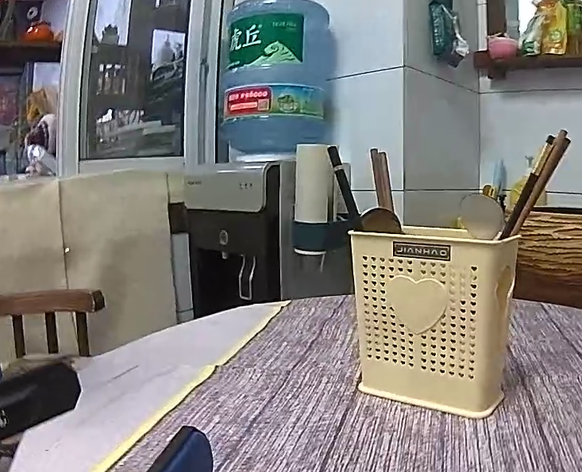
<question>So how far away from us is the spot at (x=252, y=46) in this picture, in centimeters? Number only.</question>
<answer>108.9</answer>
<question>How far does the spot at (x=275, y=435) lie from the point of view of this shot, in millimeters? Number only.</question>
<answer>374</answer>
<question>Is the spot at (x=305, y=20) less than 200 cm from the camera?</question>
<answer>yes</answer>
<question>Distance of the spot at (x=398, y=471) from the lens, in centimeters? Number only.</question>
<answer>30.7</answer>
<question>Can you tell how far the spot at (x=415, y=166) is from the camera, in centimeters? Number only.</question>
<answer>114.3</answer>
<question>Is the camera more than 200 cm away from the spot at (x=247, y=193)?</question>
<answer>no</answer>
